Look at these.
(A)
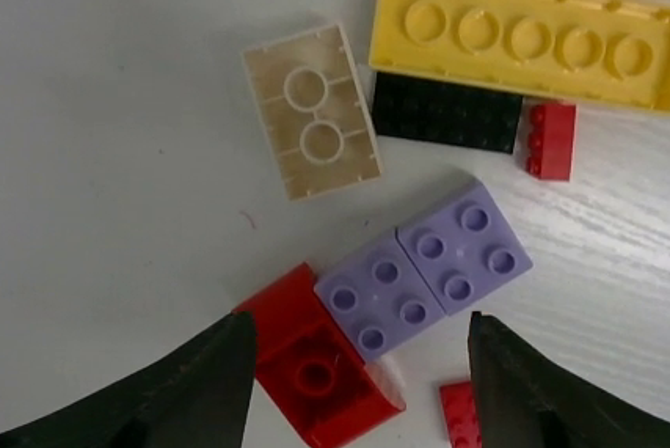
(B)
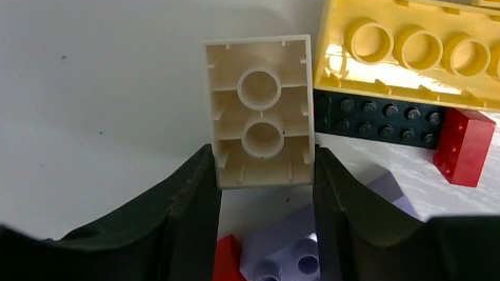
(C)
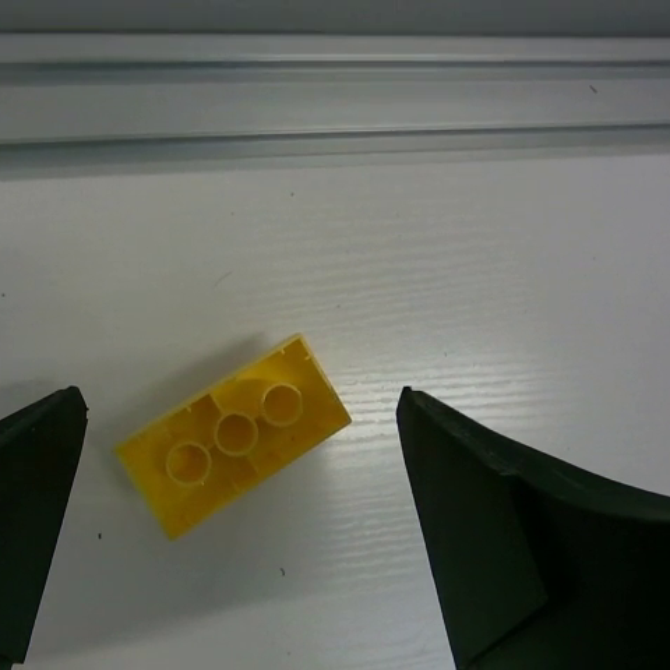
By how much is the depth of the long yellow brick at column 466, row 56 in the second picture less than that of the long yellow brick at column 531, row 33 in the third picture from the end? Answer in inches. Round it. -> 2 inches
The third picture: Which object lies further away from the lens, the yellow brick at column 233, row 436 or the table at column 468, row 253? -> The table
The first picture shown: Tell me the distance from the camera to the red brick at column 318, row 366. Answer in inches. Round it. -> 8 inches
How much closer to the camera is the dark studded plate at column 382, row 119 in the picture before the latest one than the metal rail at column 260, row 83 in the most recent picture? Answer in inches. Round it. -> 2 inches
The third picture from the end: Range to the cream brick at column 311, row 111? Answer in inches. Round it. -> 7 inches
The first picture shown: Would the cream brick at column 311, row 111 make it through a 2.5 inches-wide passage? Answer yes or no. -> Yes
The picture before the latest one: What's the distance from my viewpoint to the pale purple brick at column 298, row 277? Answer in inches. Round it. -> 6 inches
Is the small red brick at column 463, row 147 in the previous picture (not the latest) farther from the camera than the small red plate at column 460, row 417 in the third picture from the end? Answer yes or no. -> No
